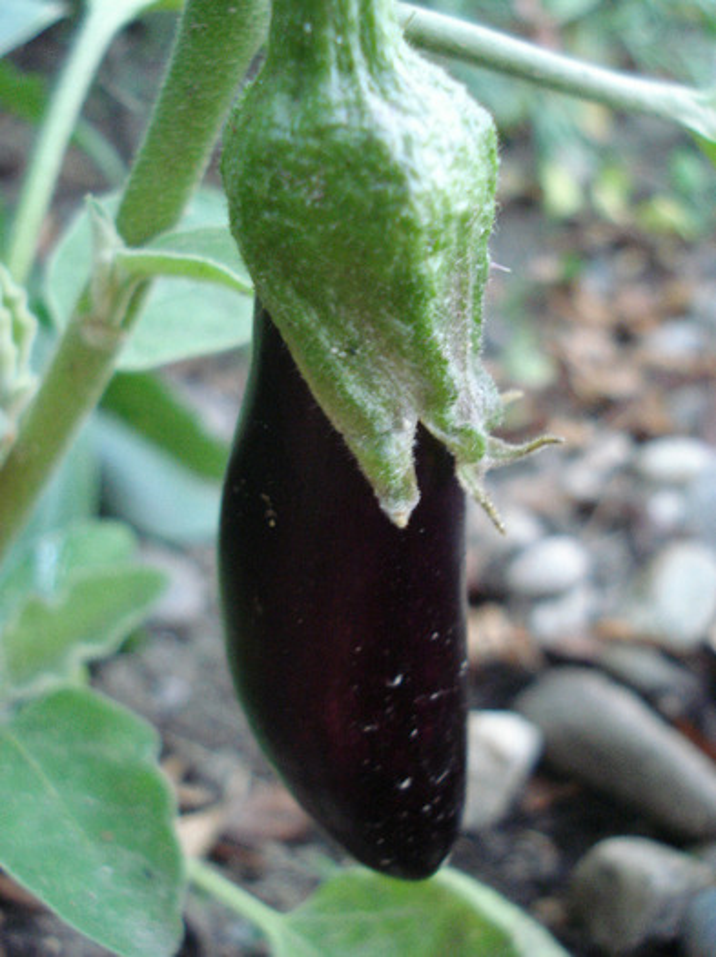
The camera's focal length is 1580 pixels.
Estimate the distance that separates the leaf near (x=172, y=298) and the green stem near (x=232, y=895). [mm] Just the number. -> 137
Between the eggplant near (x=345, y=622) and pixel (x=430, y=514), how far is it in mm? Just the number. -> 25
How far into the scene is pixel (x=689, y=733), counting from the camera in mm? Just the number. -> 473
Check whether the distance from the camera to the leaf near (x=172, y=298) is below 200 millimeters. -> No.
